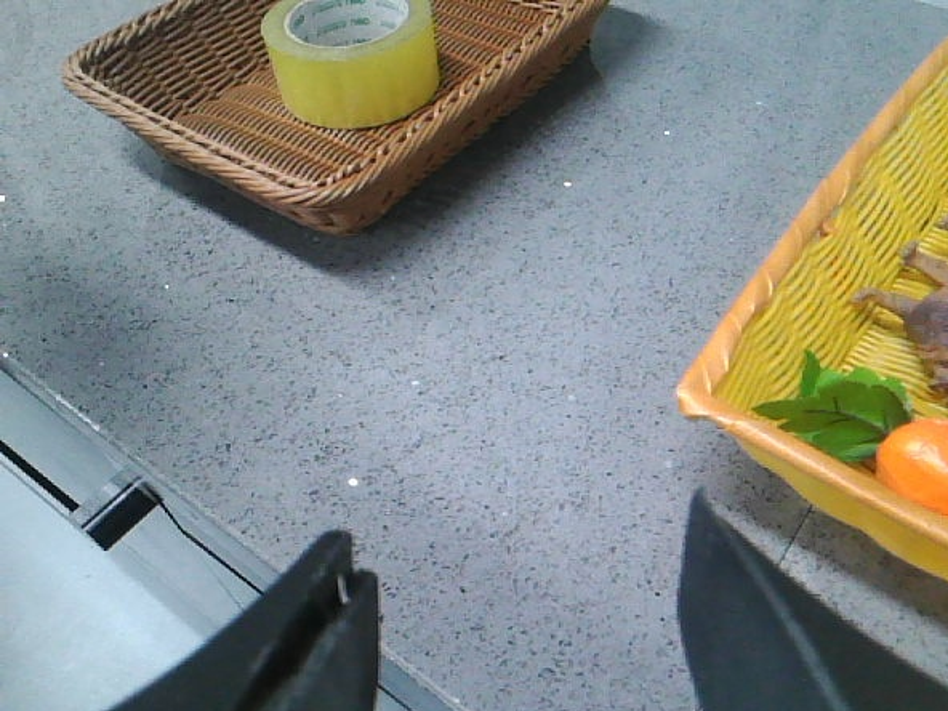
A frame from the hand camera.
Prompt: If a scanner read this picture from top to bottom, which of the orange carrot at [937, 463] or the tape would get scanned first?
(A) the orange carrot
(B) the tape
Response: B

Prompt: Of the tape or the orange carrot, which would a right-moving sweep hit last?
(A) the tape
(B) the orange carrot
Response: B

Prompt: Using screen coordinates where y increases downward, is the dy needed to move a cursor from the orange carrot to the tape positive or negative?
(A) positive
(B) negative
Response: B

Prompt: Which way would a fan aimed from the tape at the orange carrot push the air, right or left as seen by the camera?
(A) left
(B) right
Response: B

Prompt: To protect a centred gripper from the yellow basket at [905, 175], on which side should a bumper pad go, left or right?
(A) right
(B) left
Response: A

